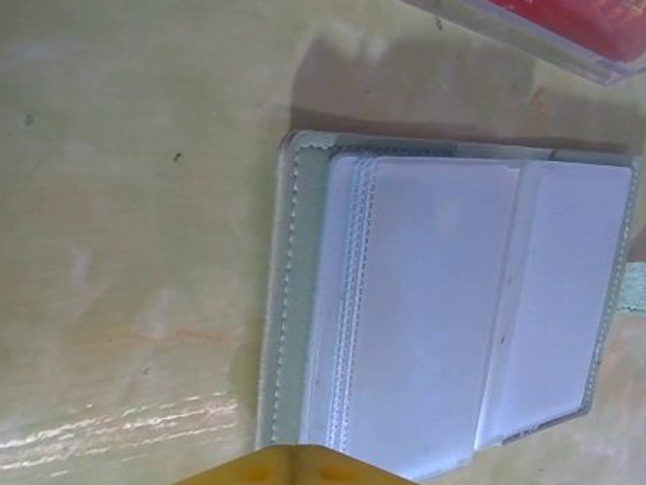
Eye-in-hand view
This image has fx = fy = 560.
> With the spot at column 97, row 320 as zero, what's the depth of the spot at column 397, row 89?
About 1.3 inches.
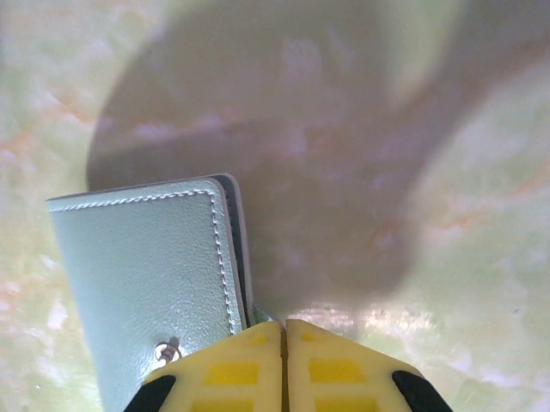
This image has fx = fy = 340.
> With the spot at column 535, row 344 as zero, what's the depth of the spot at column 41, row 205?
About 1.1 inches.
